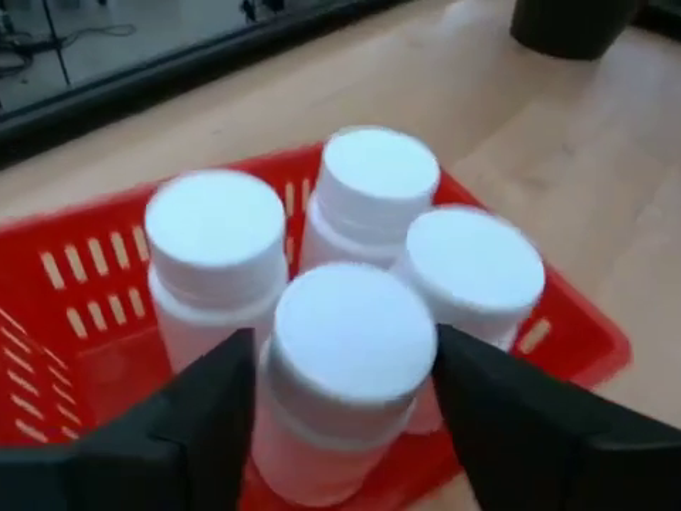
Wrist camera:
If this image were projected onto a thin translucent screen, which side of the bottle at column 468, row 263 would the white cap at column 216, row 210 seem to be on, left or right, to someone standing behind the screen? right
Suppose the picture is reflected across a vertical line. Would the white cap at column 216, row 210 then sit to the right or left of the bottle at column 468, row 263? right
